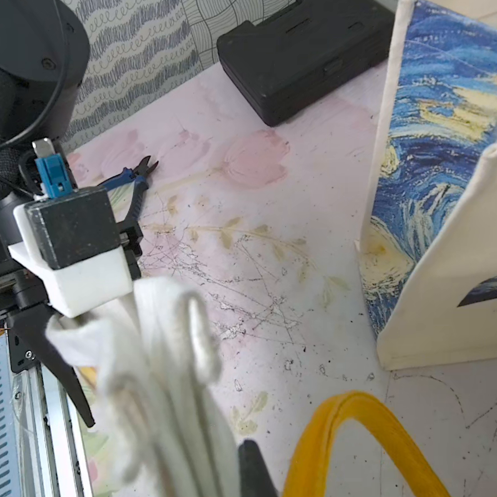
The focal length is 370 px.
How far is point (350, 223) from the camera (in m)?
0.489
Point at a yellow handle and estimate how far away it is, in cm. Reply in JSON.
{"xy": [315, 439], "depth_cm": 11.0}
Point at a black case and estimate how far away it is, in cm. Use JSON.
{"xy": [318, 44], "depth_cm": 56.0}
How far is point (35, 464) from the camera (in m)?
0.464
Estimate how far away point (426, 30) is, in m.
0.224
